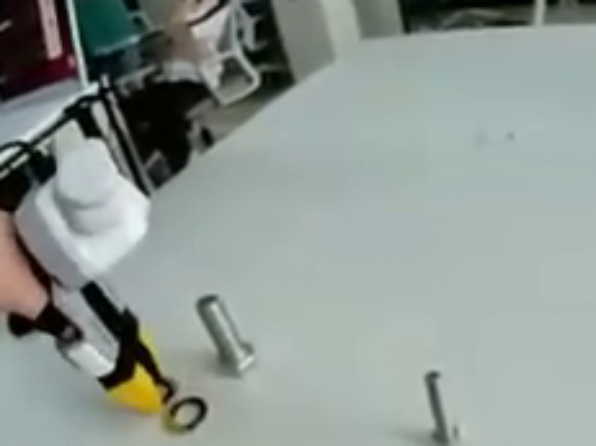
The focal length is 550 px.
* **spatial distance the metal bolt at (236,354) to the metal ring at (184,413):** 0.061 m
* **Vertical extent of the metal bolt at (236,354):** 0.063 m
